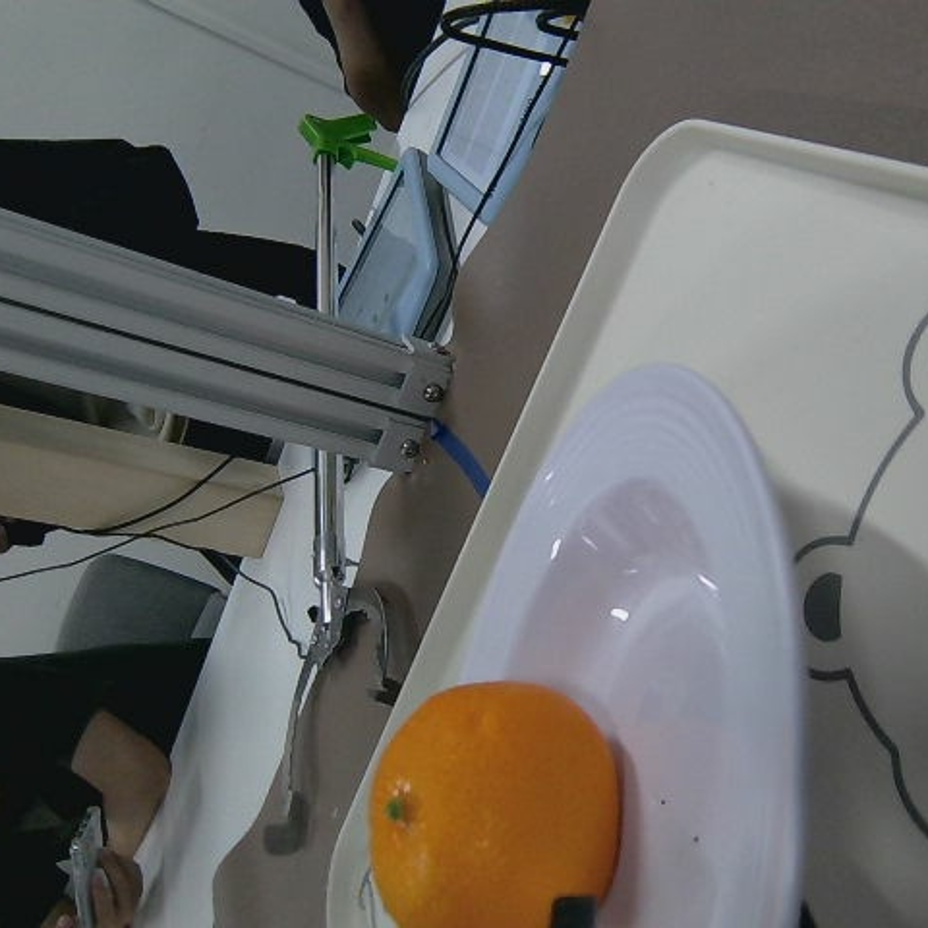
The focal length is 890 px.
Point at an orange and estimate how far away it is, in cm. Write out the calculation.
Location: (492, 807)
Edge pixels: (372, 805), (617, 805)
Span in pixels = 617 - 372 = 245 px
Physical span ≈ 5.8 cm
Distance from the camera = focal length * physical span / span in pixels = 890 * 5.8 / 245 = 21.1 cm
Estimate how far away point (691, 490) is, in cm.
19.5
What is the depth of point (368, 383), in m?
0.43
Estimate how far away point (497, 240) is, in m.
0.45
